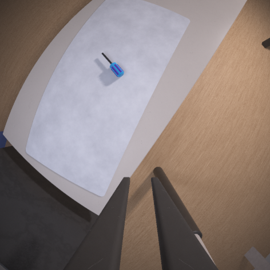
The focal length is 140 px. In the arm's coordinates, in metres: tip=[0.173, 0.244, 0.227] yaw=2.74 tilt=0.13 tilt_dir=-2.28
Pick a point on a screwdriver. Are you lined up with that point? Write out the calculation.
Screwdriver: at (115, 67)
Spot straight below the gripper: (136, 142)
Error right in the picture ≈ -0.063 m
Error up in the picture ≈ 0.210 m
Picture right, in the arm's axes = (cos(yaw), sin(yaw)) = (cos(2.74), sin(2.74)) = (-0.920, 0.391)
Picture up, in the arm's axes = (-sin(yaw), cos(yaw)) = (-0.391, -0.920)
Move = error right × picture right + error up × picture up = -0.063 × (-0.920, 0.391) + 0.210 × (-0.391, -0.920) = (-0.024, -0.218) m
Goal = tip + move = (0.173, 0.244) + (-0.024, -0.218) = (0.149, 0.026) m
Distance to move = √((-0.024)² + (-0.218)²) = 0.219 m
Lined up (within 0.02 m)? 0.219 ≥ 0.02, so no
